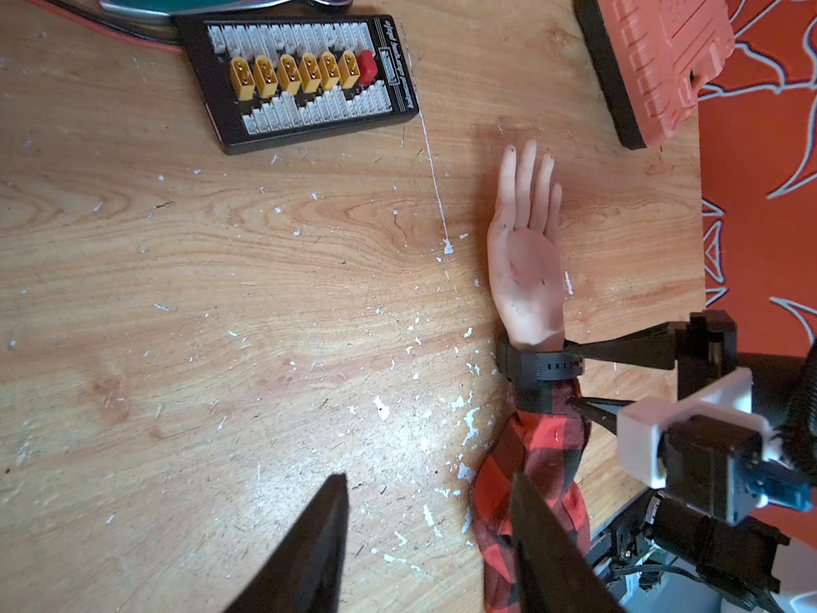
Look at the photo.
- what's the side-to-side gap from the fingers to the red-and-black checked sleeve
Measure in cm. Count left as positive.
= -9.9
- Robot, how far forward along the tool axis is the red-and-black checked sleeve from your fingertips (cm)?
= 14.7
